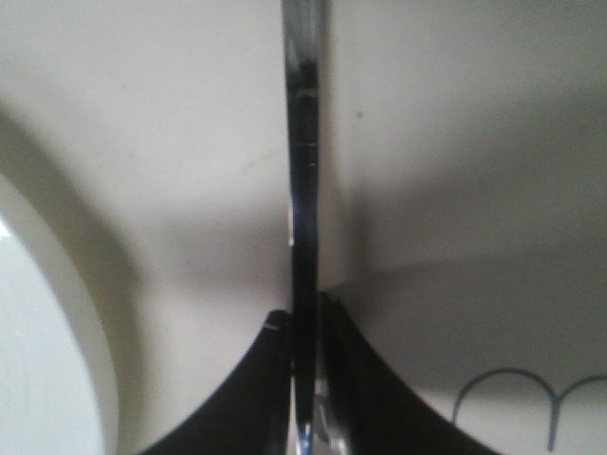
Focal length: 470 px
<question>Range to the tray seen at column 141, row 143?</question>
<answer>0.122 m or so.</answer>
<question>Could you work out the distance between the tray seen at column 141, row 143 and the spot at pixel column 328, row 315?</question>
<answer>About 0.065 m apart.</answer>
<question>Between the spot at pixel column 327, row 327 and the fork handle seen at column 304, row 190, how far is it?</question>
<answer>I'd say 0.034 m.</answer>
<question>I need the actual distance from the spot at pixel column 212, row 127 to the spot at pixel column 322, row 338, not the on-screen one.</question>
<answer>It's about 0.060 m.</answer>
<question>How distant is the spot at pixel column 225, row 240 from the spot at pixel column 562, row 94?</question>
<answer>~0.086 m</answer>
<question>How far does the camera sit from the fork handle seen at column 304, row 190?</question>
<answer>0.114 m, roughly.</answer>
